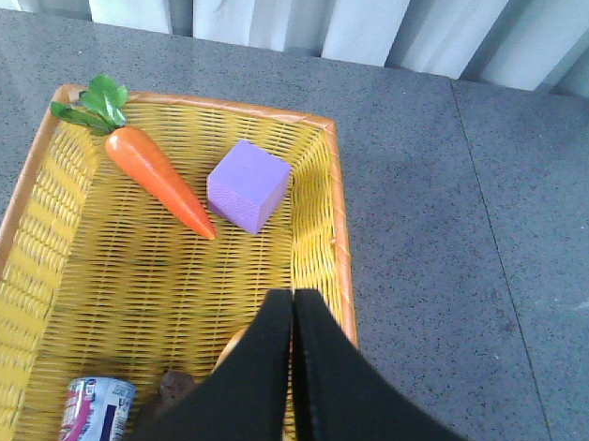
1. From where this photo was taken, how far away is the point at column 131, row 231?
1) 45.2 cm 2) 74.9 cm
1
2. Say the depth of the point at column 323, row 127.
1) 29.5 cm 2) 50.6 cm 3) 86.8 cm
2
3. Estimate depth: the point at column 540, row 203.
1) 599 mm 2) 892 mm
1
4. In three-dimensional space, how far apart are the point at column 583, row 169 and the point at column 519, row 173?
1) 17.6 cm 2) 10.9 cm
2
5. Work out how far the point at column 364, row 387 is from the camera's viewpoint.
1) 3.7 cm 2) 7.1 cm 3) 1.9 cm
2
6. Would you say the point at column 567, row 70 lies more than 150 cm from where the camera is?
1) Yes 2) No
2
